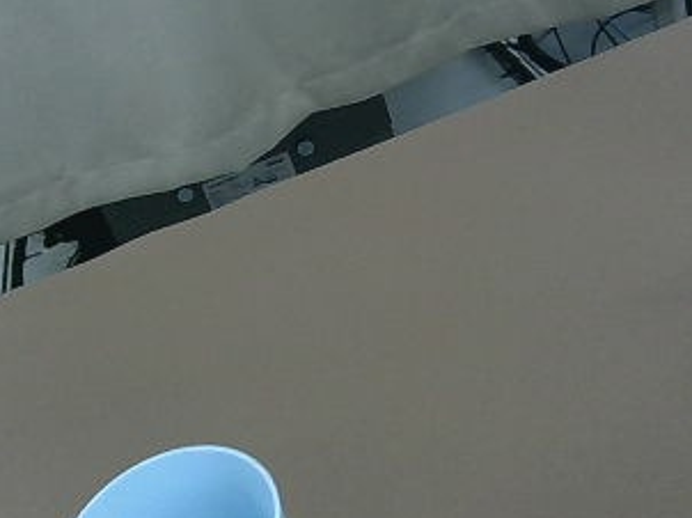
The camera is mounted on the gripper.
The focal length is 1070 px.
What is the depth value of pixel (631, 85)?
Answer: Looks like 0.612 metres.
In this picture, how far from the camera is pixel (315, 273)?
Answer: Roughly 0.561 metres from the viewpoint.
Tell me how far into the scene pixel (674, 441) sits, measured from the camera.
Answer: Roughly 0.409 metres.
